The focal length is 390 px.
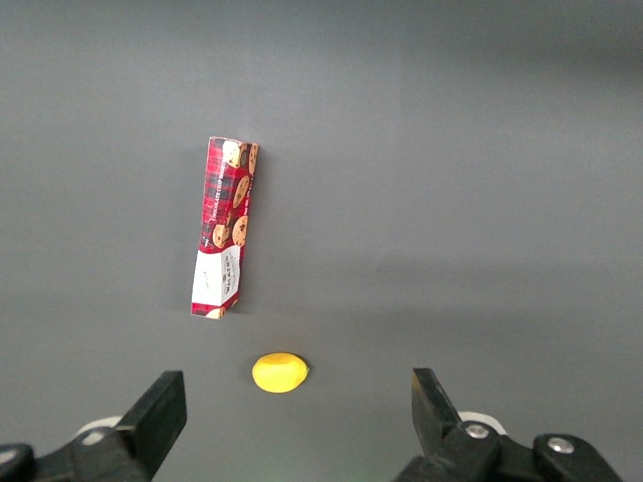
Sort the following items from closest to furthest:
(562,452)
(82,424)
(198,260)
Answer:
1. (562,452)
2. (198,260)
3. (82,424)

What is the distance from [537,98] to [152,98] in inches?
20.59

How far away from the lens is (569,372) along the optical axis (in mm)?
619

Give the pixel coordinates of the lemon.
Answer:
[279, 373]

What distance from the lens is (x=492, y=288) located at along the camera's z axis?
587 mm

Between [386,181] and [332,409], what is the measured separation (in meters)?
0.370

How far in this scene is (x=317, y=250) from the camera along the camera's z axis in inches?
22.50

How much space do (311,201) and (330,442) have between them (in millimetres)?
397

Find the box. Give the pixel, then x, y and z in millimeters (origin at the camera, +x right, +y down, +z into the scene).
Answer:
[223,241], at (-129, -6, 497)

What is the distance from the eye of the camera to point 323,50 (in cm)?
51.2

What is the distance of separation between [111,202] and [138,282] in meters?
0.122

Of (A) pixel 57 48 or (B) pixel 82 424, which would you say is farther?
(B) pixel 82 424

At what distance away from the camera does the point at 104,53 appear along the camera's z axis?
1.672ft

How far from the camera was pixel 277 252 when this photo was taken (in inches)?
22.49

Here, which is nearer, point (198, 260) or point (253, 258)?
point (198, 260)

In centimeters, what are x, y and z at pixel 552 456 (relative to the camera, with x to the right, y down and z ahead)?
(5.2, 4.8, 8.8)

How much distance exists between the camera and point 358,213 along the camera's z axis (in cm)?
56.1

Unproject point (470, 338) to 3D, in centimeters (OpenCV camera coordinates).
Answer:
(22.8, 14.4, 60.5)

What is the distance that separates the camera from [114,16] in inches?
19.70
